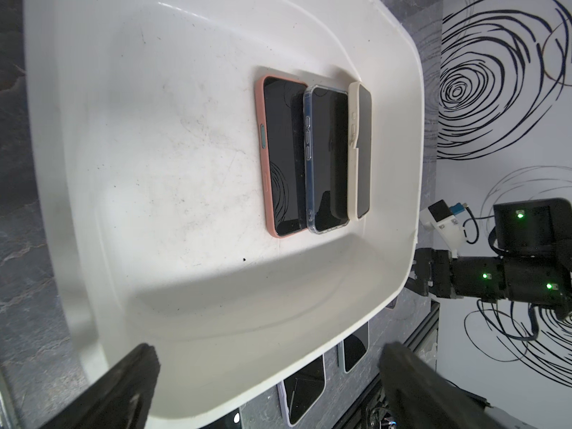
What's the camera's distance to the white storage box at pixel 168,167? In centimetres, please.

approx. 17.8cm

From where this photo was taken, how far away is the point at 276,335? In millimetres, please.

approx. 205mm

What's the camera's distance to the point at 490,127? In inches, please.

approx. 22.8in

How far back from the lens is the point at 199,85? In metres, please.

approx. 0.189m

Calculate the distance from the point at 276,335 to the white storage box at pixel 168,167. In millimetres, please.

approx. 157mm

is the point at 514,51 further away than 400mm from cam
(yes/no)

yes

